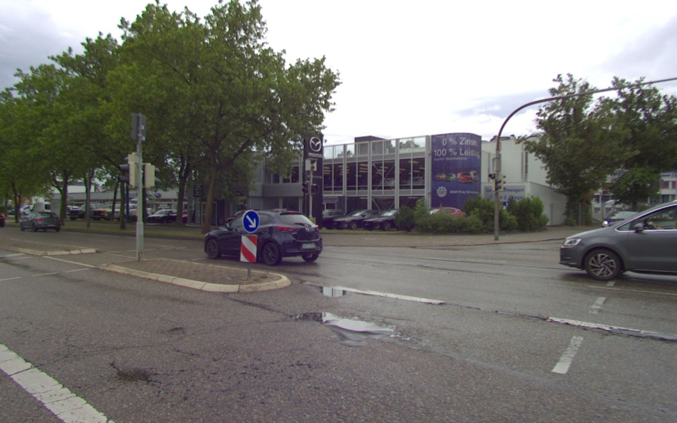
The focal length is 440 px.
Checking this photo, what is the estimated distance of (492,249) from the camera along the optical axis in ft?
60.3

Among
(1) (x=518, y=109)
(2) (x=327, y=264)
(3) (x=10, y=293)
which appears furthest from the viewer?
(1) (x=518, y=109)

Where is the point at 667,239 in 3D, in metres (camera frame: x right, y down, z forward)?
(6.36, 0.51, 8.85)

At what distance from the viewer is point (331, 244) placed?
36.9 feet

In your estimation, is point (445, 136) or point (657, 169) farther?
point (657, 169)

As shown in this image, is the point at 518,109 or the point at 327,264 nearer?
the point at 327,264

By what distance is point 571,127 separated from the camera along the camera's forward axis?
1301 inches

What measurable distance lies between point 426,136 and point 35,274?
27013 mm

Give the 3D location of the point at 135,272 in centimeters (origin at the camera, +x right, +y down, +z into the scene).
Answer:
(-448, 130, 963)

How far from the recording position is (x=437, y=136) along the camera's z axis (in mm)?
31920

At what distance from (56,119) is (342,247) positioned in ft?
84.4

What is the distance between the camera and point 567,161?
32.3 meters

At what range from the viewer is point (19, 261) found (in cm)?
1257

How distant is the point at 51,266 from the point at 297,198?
29.1 meters

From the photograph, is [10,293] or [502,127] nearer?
[10,293]

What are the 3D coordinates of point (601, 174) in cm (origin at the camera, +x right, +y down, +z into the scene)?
(1893, -263, 3276)

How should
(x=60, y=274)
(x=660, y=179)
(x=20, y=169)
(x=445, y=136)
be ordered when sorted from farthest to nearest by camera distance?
(x=660, y=179) > (x=20, y=169) > (x=445, y=136) > (x=60, y=274)

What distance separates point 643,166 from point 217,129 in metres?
38.3

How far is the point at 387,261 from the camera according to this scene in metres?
13.4

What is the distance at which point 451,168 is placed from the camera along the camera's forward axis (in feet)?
103

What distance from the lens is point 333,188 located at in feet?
127

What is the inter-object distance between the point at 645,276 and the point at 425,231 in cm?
1408

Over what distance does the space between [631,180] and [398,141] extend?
2441 centimetres
